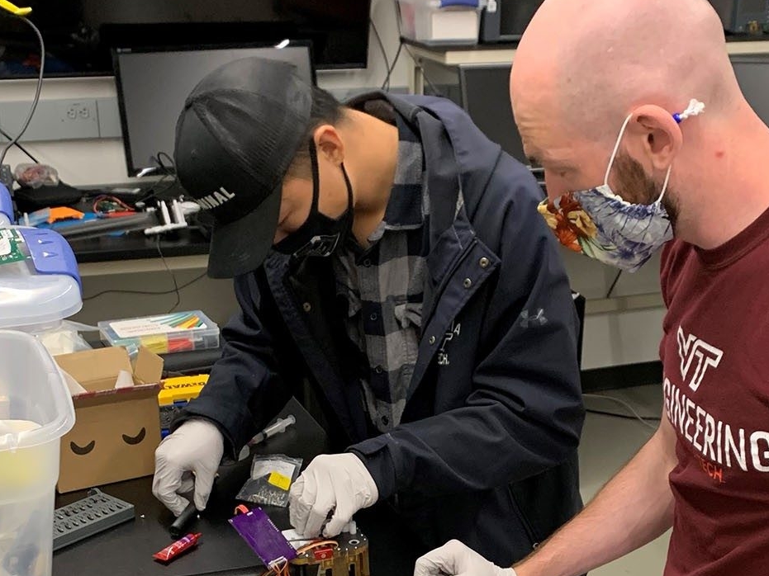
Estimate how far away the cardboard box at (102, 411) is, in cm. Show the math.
Opposite edges: (109, 346), (108, 484)
Actual span ~ 20.6 cm
Span in pixels = sqrt((109 - 108)**2 + (484 - 346)**2) = 138 px
Focal length ~ 1020 px
Distance from the camera = focal length * actual span / span in pixels = 1020 * 20.6 / 138 = 152.3 cm
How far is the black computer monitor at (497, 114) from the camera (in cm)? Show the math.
Opposite edges: (505, 65), (523, 163)
Actual span ~ 30.5 cm
Span in pixels = sqrt((523 - 505)**2 + (163 - 65)**2) = 100 px
Distance from the camera = focal length * actual span / span in pixels = 1020 * 30.5 / 100 = 311.1 cm
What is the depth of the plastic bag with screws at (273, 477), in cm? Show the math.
Opposite edges: (280, 454), (261, 506)
Actual span ~ 8.3 cm
Span in pixels = sqrt((280 - 261)**2 + (506 - 454)**2) = 55 px
Distance from the camera = focal length * actual span / span in pixels = 1020 * 8.3 / 55 = 153.9 cm
